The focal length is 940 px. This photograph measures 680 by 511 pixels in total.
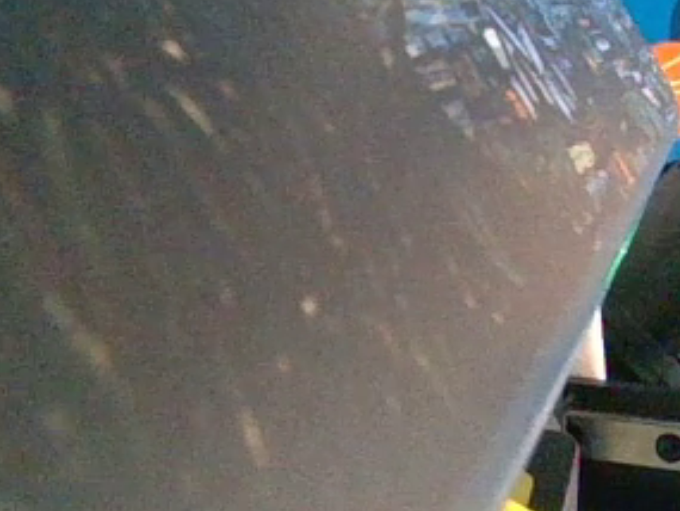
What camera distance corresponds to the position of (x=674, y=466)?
0.193 meters

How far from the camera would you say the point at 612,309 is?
0.857 feet

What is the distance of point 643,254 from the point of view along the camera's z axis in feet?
0.846

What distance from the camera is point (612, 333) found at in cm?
26.0

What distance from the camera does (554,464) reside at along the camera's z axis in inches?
6.60

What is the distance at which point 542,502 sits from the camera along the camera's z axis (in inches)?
6.33

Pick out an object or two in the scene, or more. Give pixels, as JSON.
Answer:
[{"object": "tin", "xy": [29, 208]}]

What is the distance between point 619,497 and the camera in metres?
0.197
